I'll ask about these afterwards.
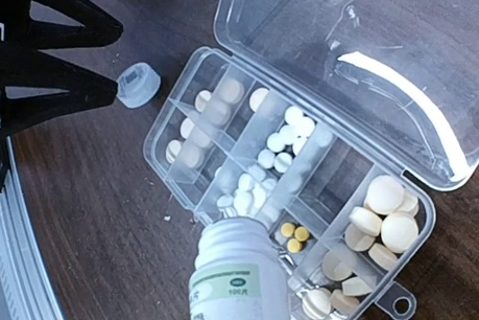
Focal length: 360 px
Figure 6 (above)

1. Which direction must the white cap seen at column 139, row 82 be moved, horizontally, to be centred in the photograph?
right
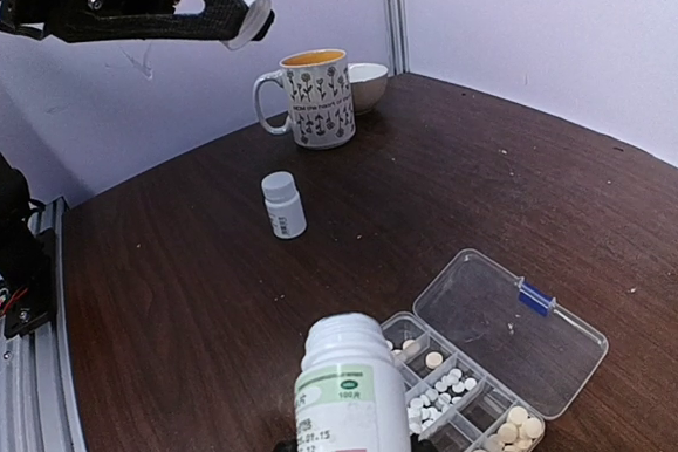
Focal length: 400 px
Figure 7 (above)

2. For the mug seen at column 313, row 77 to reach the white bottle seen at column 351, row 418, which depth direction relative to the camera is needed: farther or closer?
closer
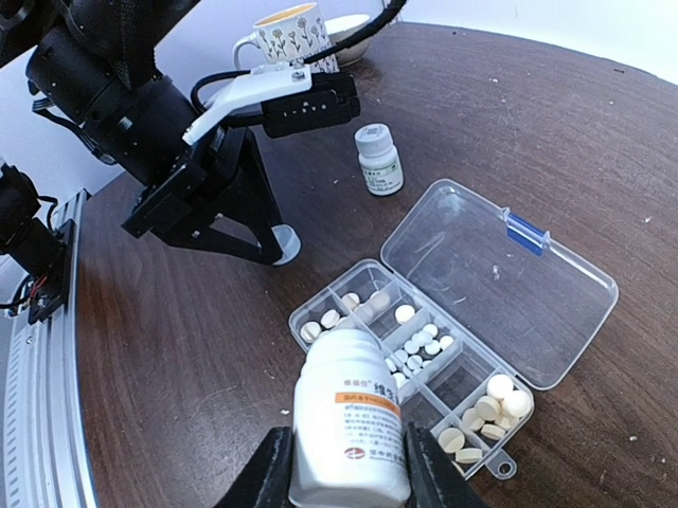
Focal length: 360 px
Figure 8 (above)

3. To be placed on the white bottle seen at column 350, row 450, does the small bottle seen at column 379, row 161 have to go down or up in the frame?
down
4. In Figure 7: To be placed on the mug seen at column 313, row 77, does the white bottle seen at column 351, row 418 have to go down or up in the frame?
up
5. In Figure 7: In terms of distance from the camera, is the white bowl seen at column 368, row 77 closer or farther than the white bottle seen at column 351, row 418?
farther
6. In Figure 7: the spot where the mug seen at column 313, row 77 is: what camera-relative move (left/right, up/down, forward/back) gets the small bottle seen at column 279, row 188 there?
1.8 cm right, then 15.2 cm up, then 10.6 cm forward
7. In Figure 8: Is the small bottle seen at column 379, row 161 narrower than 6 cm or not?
yes
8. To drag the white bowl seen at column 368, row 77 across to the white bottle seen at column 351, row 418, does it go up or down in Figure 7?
down
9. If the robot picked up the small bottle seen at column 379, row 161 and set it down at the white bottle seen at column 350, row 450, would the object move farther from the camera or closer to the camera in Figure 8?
closer
